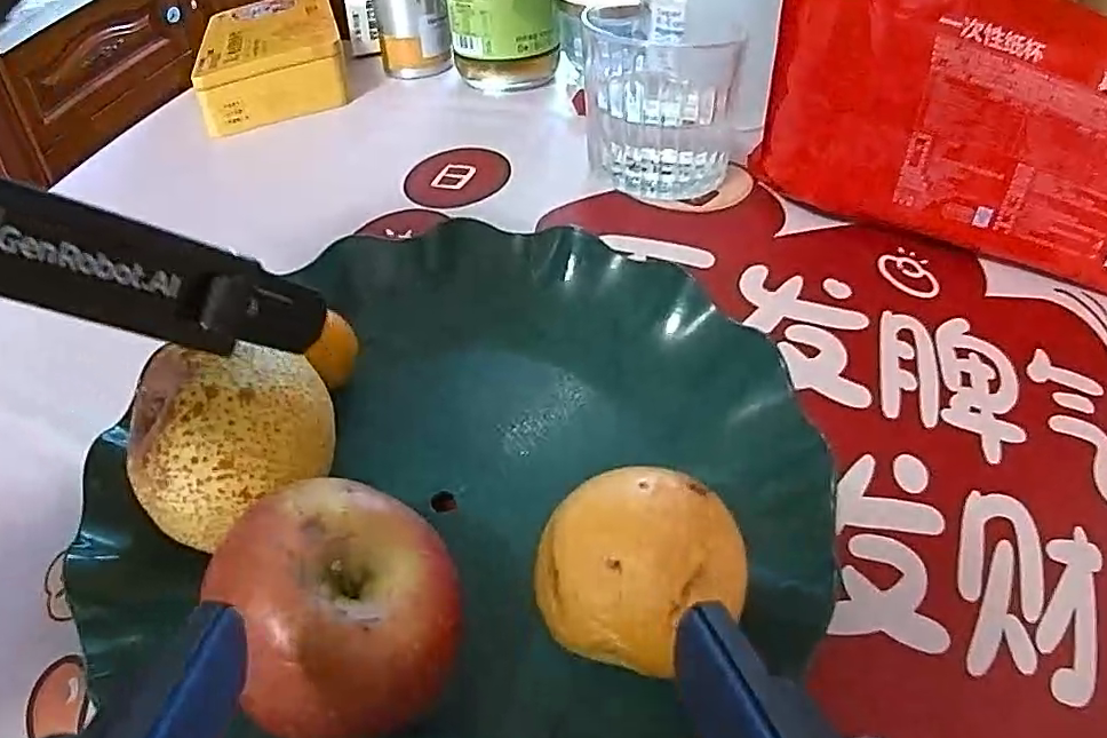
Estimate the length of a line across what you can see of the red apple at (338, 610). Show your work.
True size ~ 6.2 cm
Edges: (291, 484), (384, 734)
Size in the image = sqrt((384 - 291)**2 + (734 - 484)**2) = 267 px
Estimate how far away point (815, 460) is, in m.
0.194
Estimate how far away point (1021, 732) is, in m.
0.150
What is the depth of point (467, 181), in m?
0.356
